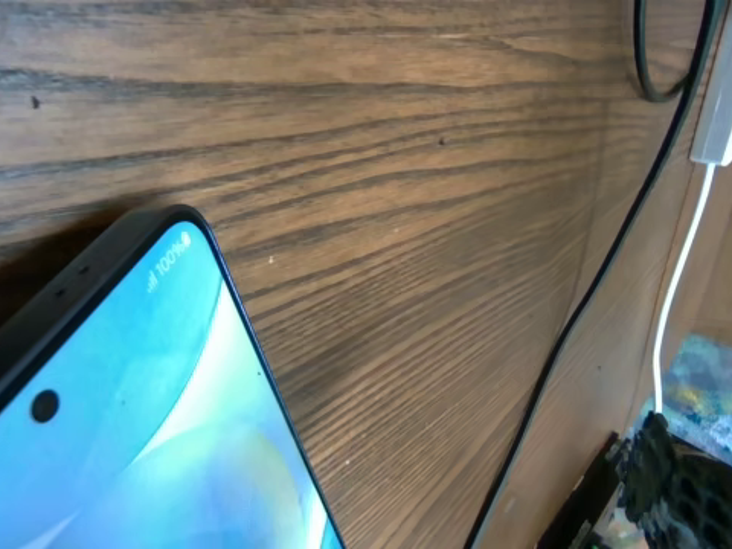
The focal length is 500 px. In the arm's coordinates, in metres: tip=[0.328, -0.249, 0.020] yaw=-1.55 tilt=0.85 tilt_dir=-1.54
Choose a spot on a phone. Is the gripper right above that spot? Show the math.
Phone: pixel (121, 444)
Spot straight below the gripper: (280, 371)
Gap right in the image ≈ -0.040 m
Gap up in the image ≈ 0.020 m, ignoring height (the point only appears below the landing spot because of the viewpoint)
Image right, in the arm's axes = (cos(yaw), sin(yaw)) = (cos(-1.55), sin(-1.55)) = (0.021, -1.000)
Image up, in the arm's axes = (-sin(yaw), cos(yaw)) = (1.000, 0.021)
Move = gap right * image right + gap up * image up = -0.040 * (0.021, -1.000) + 0.020 * (1.000, 0.021) = (0.019, 0.040) m
New position = tip + move = (0.328, -0.249) + (0.019, 0.040) = (0.347, -0.209) m
Length of the move = sqrt(0.019^2 + 0.040^2) = 0.044 m
Lined up (within 0.02 m)? 0.044 >= 0.02, so no
